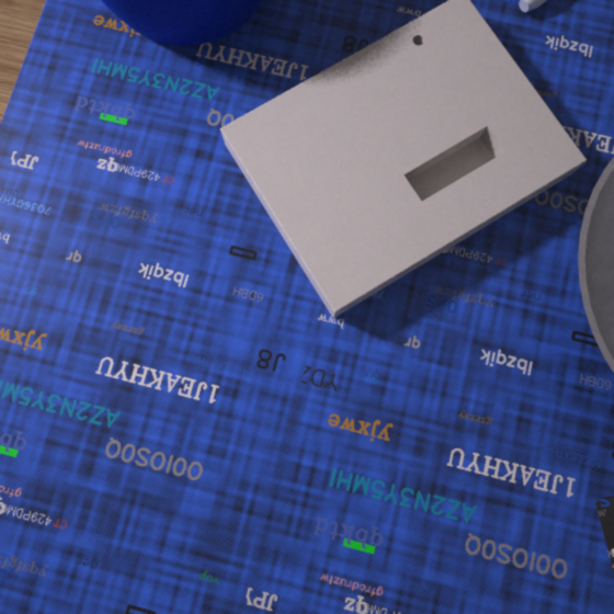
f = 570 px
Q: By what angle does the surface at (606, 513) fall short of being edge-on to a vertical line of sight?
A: 67°
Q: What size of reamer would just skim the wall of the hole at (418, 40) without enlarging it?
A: 0.2 in
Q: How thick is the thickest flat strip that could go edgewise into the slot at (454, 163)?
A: 0.6 in
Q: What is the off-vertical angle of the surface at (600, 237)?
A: 43°
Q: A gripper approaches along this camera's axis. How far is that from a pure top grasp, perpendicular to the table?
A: 10°
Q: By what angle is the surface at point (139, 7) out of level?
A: 85°
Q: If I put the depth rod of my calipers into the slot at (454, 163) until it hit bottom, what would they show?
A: 0.5 in
